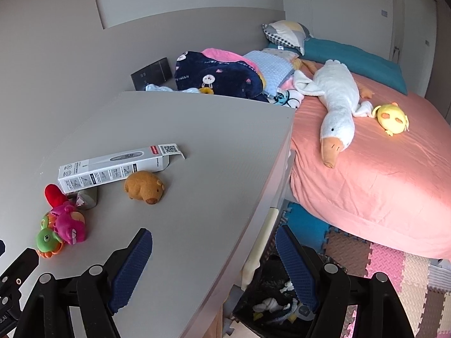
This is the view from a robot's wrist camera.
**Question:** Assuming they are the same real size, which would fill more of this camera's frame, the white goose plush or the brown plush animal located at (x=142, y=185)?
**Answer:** the brown plush animal

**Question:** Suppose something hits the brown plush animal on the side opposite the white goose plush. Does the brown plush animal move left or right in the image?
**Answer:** right

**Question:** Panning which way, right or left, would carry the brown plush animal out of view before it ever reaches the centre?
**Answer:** right

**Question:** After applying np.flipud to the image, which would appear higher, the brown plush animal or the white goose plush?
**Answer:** the brown plush animal

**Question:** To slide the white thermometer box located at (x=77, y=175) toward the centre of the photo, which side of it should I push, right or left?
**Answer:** left

